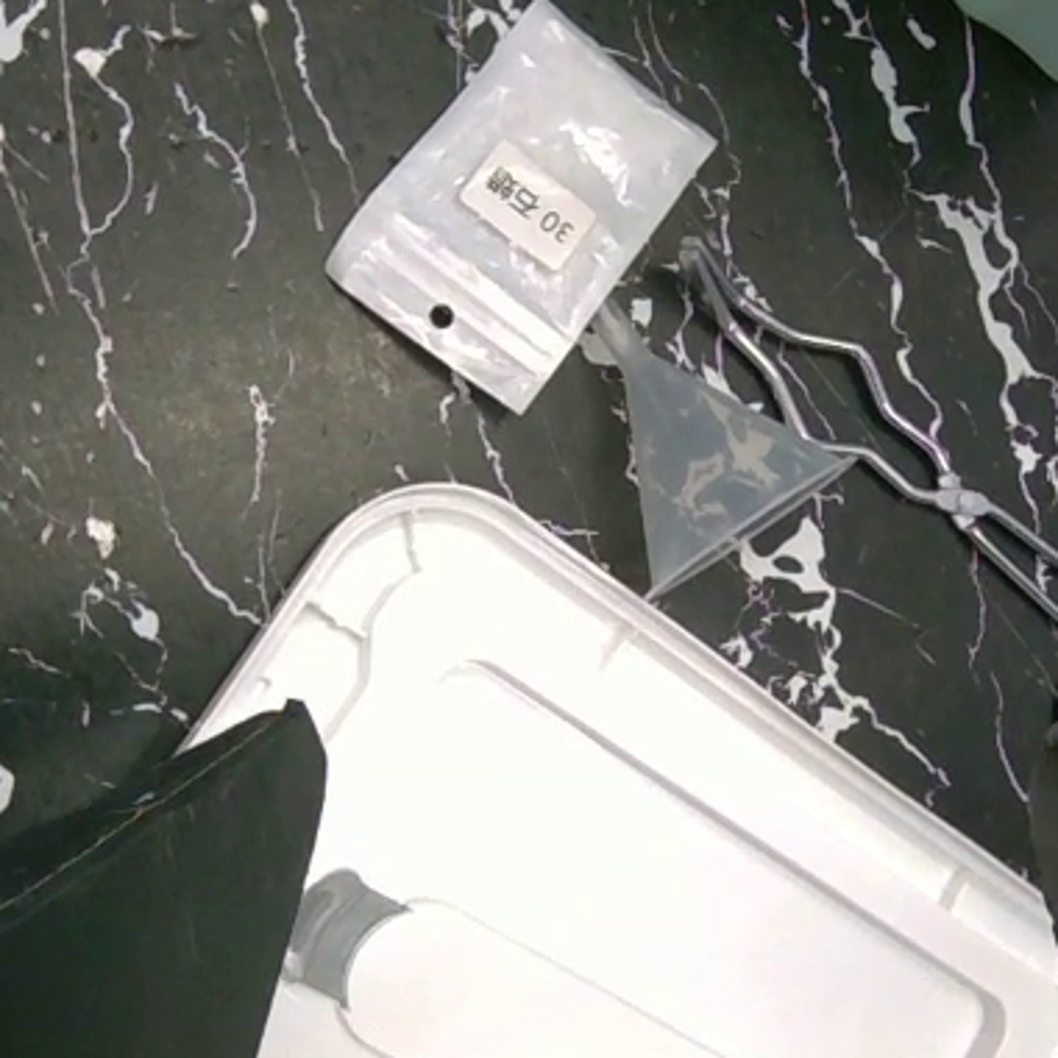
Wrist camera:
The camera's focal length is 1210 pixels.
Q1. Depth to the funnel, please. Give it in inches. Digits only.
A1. 13.1

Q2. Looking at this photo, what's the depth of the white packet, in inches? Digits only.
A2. 11.6

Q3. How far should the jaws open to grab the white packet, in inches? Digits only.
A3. 2.3

